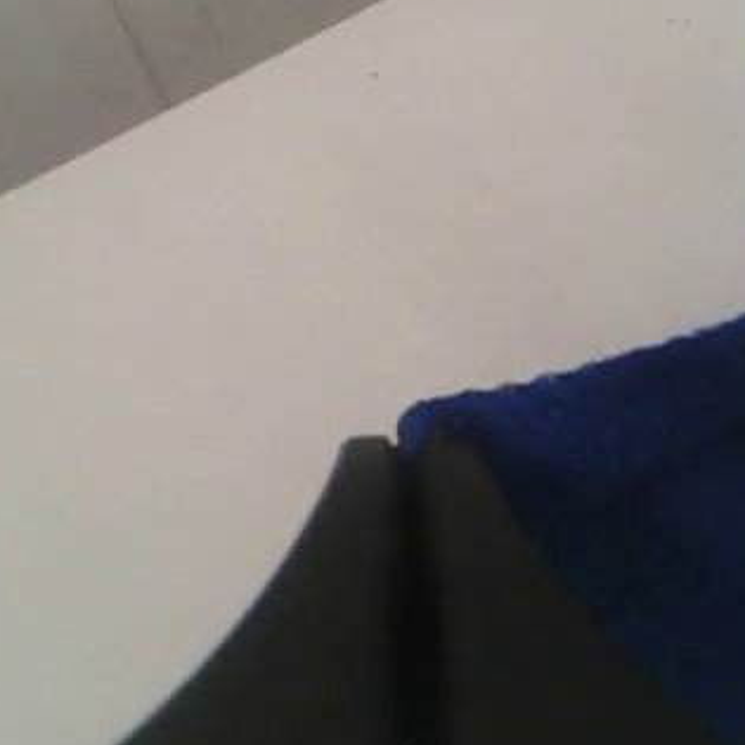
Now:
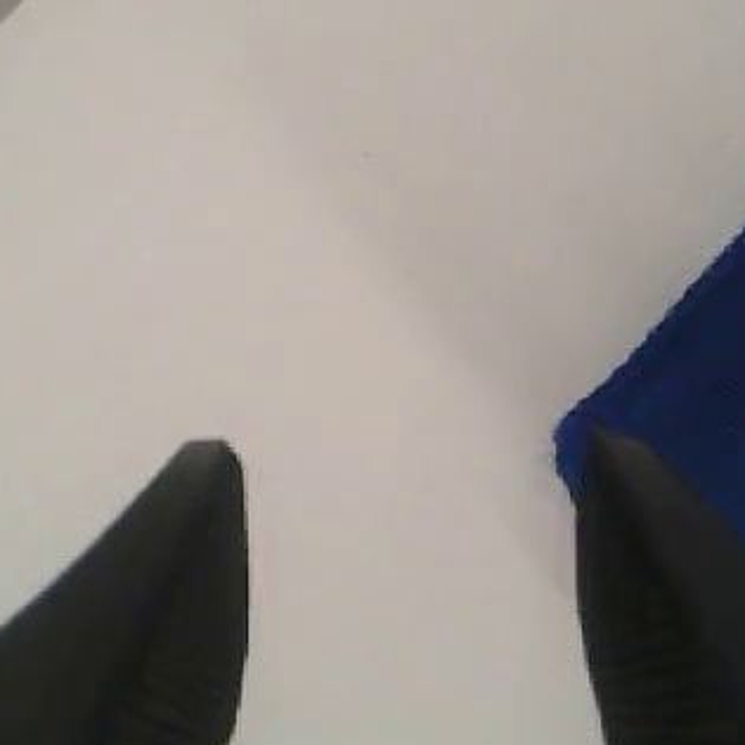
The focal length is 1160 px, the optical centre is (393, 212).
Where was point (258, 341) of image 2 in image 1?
[217, 392]
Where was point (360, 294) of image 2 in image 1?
[288, 380]
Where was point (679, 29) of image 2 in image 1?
[509, 283]
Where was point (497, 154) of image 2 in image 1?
[391, 322]
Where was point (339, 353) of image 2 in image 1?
[267, 411]
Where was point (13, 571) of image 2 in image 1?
[14, 494]
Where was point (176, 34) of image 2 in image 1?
[205, 191]
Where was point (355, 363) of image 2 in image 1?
[276, 418]
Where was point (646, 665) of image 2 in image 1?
on the gripper
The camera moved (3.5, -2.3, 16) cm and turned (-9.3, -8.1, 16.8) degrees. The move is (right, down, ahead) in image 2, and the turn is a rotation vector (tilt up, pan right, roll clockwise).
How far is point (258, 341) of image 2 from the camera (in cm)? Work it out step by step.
Match in image 1: (217, 392)
Lens distortion: small
Without the rotation = (217, 392) rotated by (9.3, 8.1, -16.8) degrees = (413, 222)
Parallax in x = 413 - 258 = 155 px
Pixels from centre = 413 - 393 = 20 px
Depth = (focal length * move right - pixels from centre * move ahead) / parallax = (1160 * 3.5 - 20 * 16) / 155 = (4060 - 320) / 155 = 3740 / 155 = 24.1 cm
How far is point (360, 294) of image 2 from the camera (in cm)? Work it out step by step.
Match in image 1: (288, 380)
Lens distortion: small
Without the rotation = (288, 380) rotated by (9.3, 8.1, -16.8) degrees = (476, 192)
Parallax in x = 476 - 360 = 116 px
Pixels from centre = 476 - 393 = 83 px
Depth = (focal length * move right - pixels from centre * move ahead) / parallax = (1160 * 3.5 - 83 * 16) / 116 = (4060 - 1328) / 116 = 2732 / 116 = 23.6 cm
